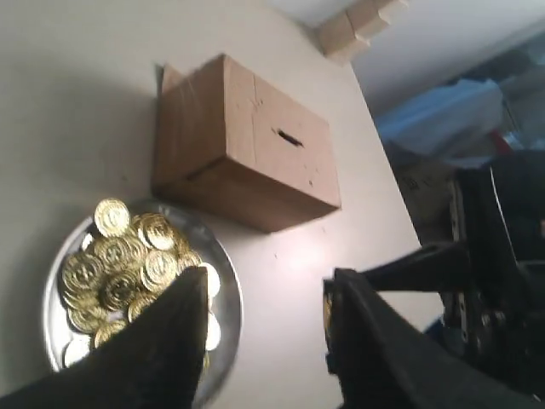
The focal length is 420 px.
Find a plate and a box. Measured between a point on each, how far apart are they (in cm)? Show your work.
Plate: pixel (228, 290), depth ≈ 44.1 cm
Box: pixel (248, 137), depth ≈ 40.2 cm
Difference across the image ≈ 15.8 cm
Depth difference = 44.1 - 40.2 = 3.9 cm
Distance = √(difference across the image² + depth difference²) = √(15.8² + 3.9²) = 16.3 cm
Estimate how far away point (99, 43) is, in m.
0.451
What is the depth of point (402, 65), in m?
1.149
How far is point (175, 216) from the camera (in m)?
0.424
